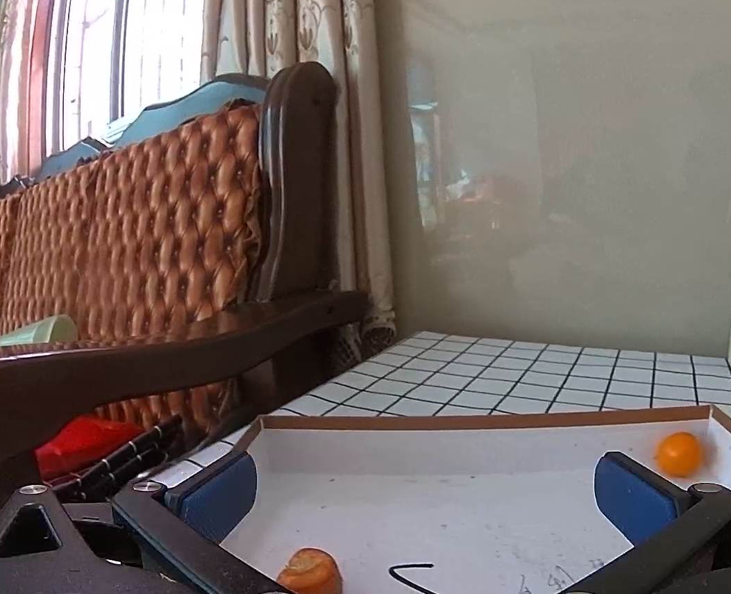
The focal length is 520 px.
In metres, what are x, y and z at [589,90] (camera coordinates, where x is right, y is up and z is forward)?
(0.285, 0.277, 0.601)

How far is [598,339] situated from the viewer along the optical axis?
643 millimetres

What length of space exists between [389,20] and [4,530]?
0.82 metres

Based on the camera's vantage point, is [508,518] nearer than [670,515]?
No

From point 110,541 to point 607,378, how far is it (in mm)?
528

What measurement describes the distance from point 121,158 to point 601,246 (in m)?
0.83

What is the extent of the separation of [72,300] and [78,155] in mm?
373

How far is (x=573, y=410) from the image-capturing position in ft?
1.44

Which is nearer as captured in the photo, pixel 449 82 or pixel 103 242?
pixel 449 82

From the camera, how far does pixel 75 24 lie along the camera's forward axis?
5.265 feet

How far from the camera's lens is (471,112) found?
0.69m

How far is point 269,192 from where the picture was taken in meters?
0.68

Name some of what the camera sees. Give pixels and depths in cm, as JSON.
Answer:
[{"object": "shallow white tray", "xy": [498, 424], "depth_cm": 33.5}]

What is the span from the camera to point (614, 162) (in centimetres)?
60.0

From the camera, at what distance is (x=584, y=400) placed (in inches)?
17.95

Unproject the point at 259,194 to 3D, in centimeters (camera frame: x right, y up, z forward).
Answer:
(-14.3, 13.6, 67.8)

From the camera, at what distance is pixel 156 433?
64.2cm

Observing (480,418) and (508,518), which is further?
(480,418)
